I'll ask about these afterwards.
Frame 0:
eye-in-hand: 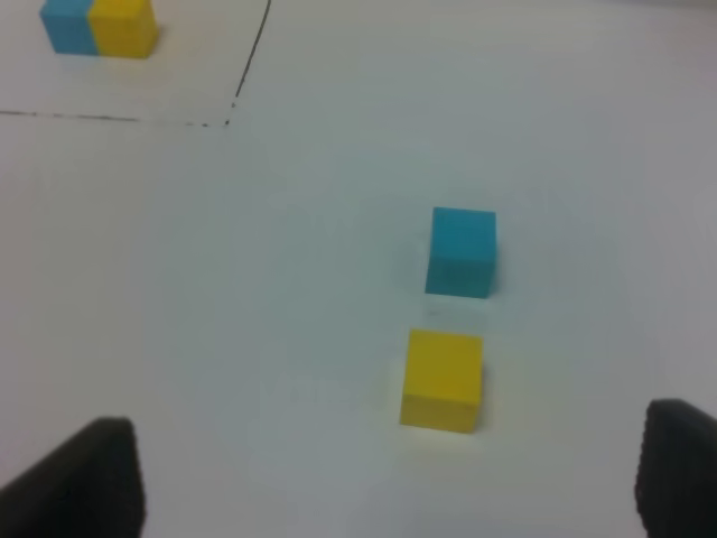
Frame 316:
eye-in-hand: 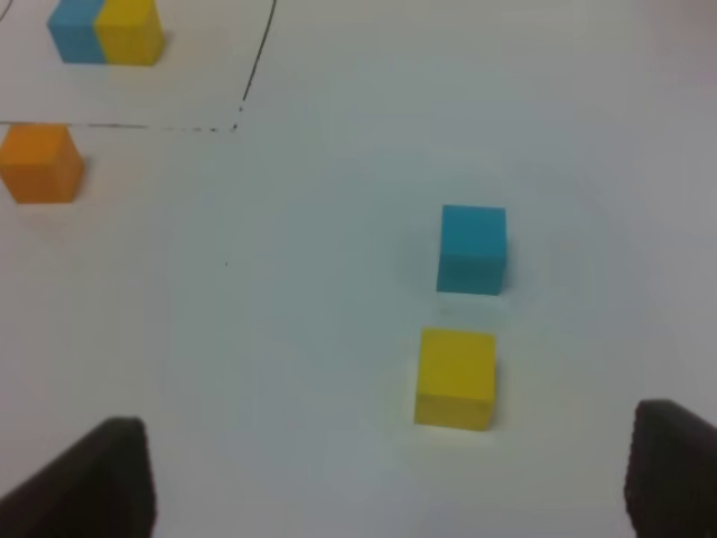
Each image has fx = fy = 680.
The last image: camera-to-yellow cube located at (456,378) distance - 353 mm.
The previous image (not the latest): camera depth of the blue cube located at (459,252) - 405 mm.
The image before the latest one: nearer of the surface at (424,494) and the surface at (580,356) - The surface at (424,494).
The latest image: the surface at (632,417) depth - 373 mm.
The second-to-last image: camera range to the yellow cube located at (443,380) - 353 mm.
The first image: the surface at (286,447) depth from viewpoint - 364 mm.
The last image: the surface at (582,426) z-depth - 370 mm.
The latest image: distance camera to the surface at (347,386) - 388 mm.
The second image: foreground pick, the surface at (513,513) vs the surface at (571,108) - The surface at (513,513).
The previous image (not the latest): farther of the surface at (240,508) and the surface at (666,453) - The surface at (240,508).
